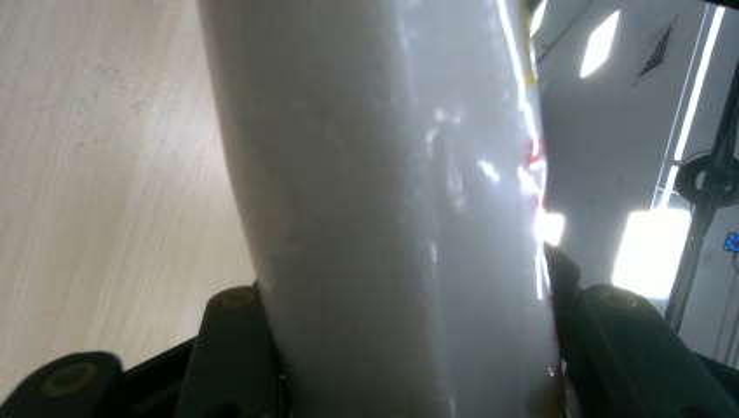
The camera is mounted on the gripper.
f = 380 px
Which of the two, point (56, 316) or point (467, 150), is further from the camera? point (56, 316)
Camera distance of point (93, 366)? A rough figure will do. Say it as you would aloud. sixty-one millimetres
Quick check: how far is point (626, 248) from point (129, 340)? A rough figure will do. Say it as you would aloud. two thousand two hundred twenty-eight millimetres
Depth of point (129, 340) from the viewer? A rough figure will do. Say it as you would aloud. two hundred fifty-nine millimetres
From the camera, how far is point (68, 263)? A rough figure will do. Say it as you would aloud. one hundred eighty-nine millimetres
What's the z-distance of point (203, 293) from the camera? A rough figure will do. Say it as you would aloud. three hundred fifty millimetres
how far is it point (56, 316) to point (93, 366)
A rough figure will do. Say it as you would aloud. one hundred seventy-six millimetres
